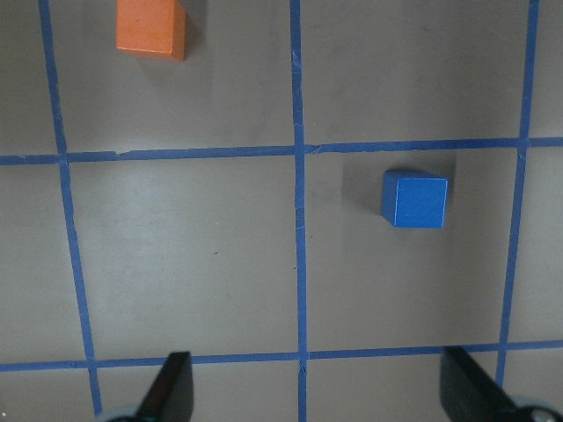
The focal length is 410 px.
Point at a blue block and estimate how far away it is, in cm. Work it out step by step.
Position in the image: (413, 201)
Edge pixels: (382, 198), (445, 200)
Span in pixels = sqrt((445 - 382)^2 + (200 - 198)^2) = 63 px
Actual span: about 6.2 cm
Depth = focal length * actual span / span in pixels = 410 * 6.2 / 63 = 40.3 cm
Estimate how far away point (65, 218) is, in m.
0.43
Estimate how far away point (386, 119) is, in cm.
42.2
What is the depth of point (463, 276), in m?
0.46
